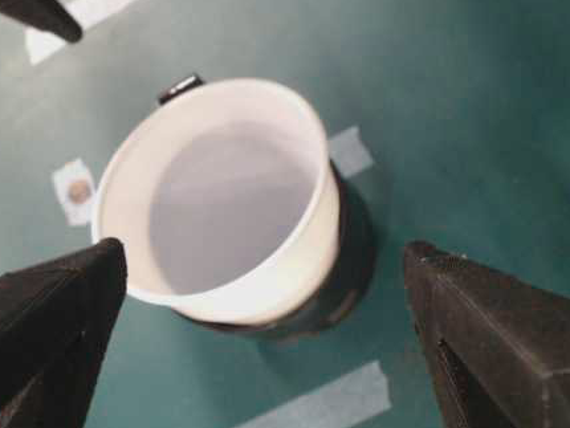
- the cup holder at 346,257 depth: 294 mm
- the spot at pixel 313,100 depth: 359 mm
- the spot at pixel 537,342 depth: 99 mm
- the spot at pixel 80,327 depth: 131 mm
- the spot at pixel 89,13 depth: 399 mm
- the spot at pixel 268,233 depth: 274 mm
